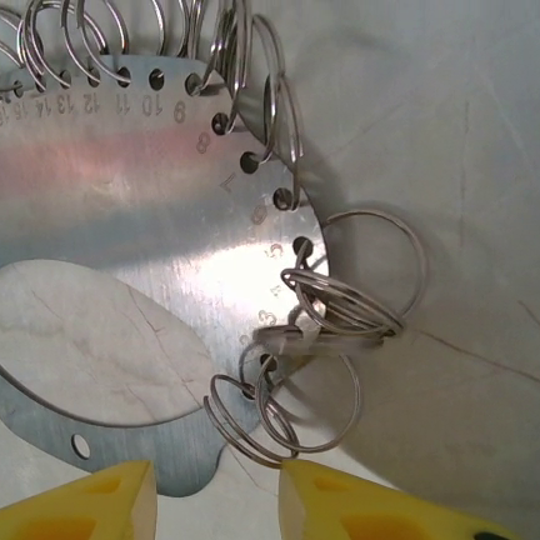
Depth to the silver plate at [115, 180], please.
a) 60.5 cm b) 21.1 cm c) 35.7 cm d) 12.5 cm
d
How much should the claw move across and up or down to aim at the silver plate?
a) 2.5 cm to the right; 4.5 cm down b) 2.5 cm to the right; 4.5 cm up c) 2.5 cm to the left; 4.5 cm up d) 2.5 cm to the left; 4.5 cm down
c
